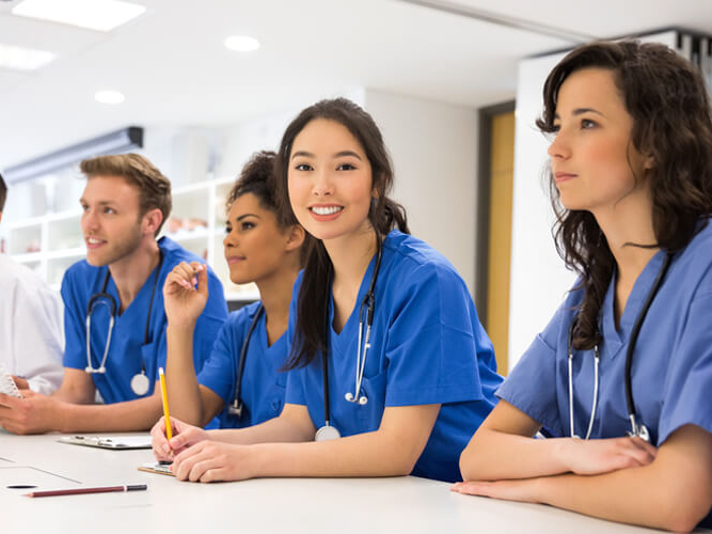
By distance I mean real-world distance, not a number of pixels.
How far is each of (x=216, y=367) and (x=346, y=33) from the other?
2.95 meters

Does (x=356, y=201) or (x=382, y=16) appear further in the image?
(x=382, y=16)

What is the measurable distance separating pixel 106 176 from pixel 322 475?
1624 mm

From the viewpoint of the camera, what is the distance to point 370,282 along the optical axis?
1.94m

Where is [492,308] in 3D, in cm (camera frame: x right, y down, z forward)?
(97, 29, 663)

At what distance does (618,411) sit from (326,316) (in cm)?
75

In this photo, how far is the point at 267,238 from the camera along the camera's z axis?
2.58 meters

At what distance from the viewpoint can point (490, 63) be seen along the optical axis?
5.59 m

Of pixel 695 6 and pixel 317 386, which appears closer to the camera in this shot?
pixel 317 386

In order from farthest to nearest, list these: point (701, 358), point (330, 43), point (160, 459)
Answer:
1. point (330, 43)
2. point (160, 459)
3. point (701, 358)

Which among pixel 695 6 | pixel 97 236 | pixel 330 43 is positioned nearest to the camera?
pixel 97 236

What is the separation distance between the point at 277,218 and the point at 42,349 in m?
1.01

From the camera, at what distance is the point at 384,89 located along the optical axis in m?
6.27

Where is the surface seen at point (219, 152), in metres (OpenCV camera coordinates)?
(-1.12, -0.94, 7.75)

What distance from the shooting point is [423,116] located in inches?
256

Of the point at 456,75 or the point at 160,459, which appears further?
the point at 456,75

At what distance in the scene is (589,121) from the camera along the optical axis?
155 cm

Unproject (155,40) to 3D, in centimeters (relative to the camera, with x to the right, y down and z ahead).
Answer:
(-112, -127, 530)

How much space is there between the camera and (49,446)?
7.07 feet

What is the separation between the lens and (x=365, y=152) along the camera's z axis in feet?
6.59

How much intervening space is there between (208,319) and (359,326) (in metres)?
0.93

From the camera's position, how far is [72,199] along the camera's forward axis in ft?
30.5

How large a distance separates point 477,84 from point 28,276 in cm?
368
